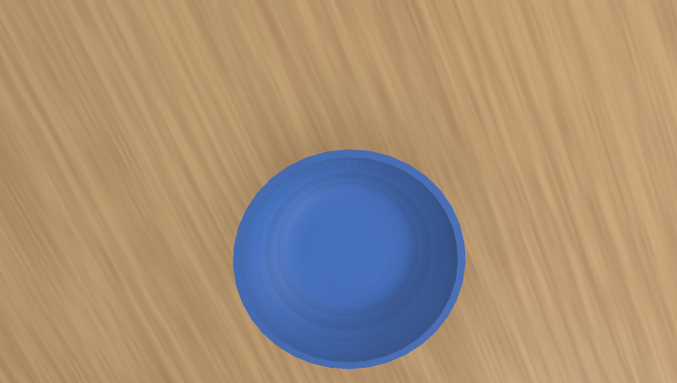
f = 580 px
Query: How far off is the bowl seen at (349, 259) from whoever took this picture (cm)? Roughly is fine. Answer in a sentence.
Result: The bowl seen at (349, 259) lies at roughly 25 centimeters from the camera.
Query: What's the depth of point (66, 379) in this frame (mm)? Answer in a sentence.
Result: The distance between the lens and point (66, 379) is 260 millimeters.
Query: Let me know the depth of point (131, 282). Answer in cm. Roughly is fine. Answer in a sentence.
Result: The distance between the lens and point (131, 282) is 25 centimeters.
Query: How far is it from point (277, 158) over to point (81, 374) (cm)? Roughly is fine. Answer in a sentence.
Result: Measured point to point, point (277, 158) and point (81, 374) are 14 centimeters apart.
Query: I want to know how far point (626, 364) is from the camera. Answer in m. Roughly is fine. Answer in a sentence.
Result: The depth of point (626, 364) is 0.26 meters.
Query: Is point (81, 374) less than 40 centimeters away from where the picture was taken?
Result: Yes
